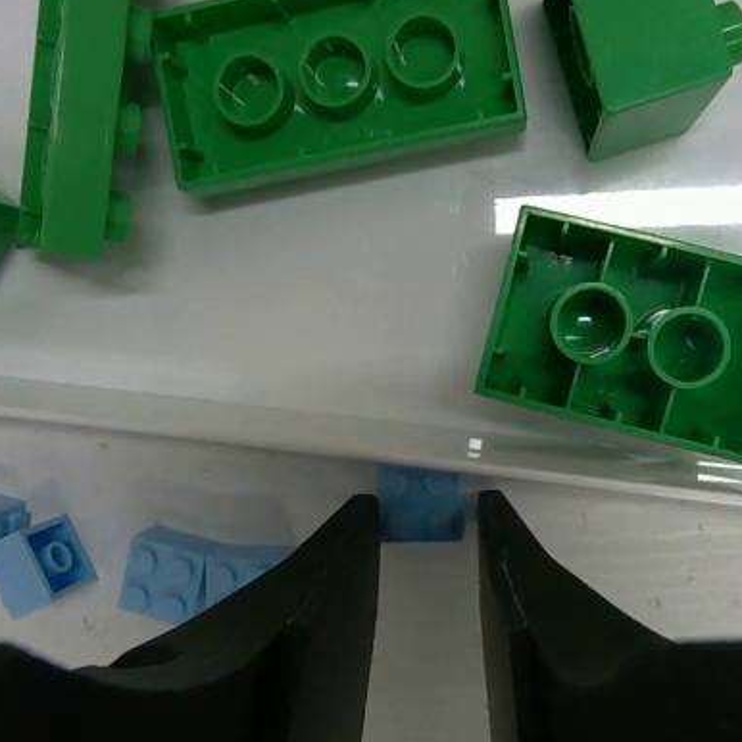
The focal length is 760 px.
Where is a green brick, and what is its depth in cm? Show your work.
Pixel: (635, 333)
Edges: (620, 432), (668, 239)
Apparent size = sqrt((668 - 620)^2 + (432 - 239)^2) = 199 px
True size: about 3.1 cm
Depth = focal length * true size / apparent size = 760 * 3.1 / 199 = 11.8 cm
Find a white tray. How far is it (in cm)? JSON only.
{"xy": [306, 318], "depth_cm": 15.0}
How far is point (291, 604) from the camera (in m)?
0.091
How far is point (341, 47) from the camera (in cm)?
13.4
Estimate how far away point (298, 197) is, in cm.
14.8
